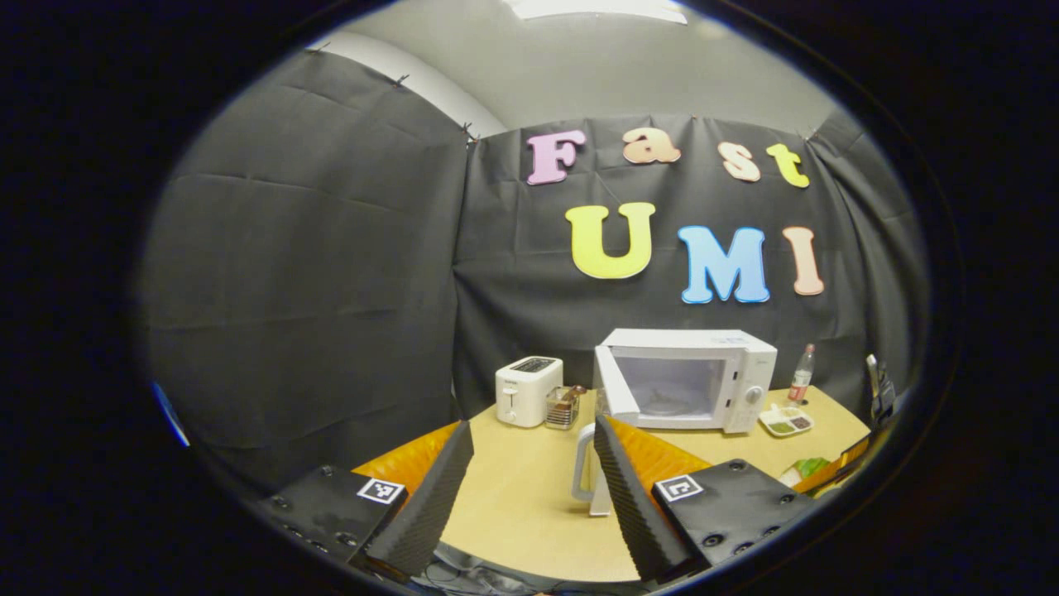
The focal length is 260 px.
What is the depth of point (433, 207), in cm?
98.9
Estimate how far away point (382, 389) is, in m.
0.77
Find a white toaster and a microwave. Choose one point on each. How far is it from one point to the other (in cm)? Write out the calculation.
White toaster: at (531, 375), depth ≈ 67.0 cm
Microwave: at (697, 398), depth ≈ 62.5 cm
Gap in the image plane ≈ 49.7 cm
Depth gap = 67.0 - 62.5 = 4.5 cm
Straight-line distance = √(gap in the image plane² + depth gap²) = √(49.7² + 4.5²) = 49.9 cm
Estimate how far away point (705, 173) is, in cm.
79.9
